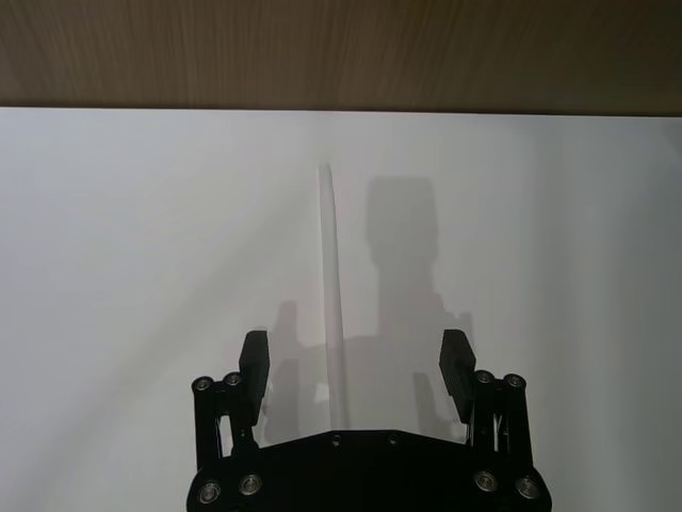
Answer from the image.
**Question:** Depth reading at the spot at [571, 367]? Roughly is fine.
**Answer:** 24 cm or so.

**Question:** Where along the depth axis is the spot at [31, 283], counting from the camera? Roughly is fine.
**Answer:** Maybe 23 cm.

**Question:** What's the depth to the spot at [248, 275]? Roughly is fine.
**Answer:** Close to 25 cm.

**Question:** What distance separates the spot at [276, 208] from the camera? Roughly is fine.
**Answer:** 28 cm.

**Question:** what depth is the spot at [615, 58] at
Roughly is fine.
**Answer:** I'd say 42 cm.

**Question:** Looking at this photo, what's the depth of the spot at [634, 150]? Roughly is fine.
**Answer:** Approximately 43 cm.

